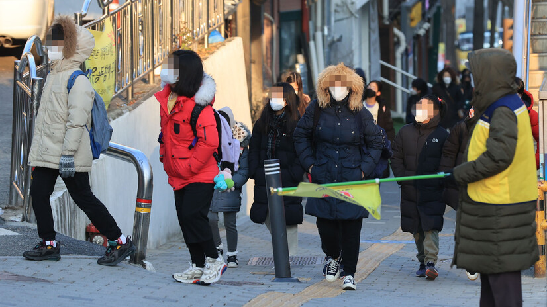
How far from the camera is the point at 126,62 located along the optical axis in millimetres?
19312

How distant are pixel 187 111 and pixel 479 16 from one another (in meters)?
68.3

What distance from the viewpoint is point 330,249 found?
45.3 ft

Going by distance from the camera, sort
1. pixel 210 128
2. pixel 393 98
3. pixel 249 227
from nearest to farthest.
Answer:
pixel 210 128
pixel 249 227
pixel 393 98

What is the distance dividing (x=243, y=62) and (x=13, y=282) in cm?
1560

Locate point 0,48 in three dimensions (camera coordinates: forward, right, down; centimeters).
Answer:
(2755, -445, -171)

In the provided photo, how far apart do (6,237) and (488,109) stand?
209 inches

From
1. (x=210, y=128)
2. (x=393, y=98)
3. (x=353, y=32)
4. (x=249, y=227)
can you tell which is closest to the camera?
(x=210, y=128)

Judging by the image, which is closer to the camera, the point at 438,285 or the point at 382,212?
the point at 438,285

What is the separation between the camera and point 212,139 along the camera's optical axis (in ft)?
38.6

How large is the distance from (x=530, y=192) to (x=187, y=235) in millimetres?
3468

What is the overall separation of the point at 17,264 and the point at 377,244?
720 centimetres

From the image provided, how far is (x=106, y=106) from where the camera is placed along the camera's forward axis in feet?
58.5

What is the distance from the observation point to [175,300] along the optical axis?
36.0ft

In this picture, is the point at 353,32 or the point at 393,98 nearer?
the point at 353,32

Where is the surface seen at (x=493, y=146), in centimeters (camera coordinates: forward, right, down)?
(912, 119, -4)

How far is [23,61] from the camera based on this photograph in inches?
579

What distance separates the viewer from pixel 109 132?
490 inches

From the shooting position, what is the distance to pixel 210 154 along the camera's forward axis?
11836 millimetres

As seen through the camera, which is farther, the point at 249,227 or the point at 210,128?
the point at 249,227

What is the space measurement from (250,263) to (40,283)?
5.95 meters

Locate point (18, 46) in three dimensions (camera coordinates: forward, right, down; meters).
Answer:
(27.31, -4.12, -1.73)

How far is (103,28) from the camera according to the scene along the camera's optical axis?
17.7 meters
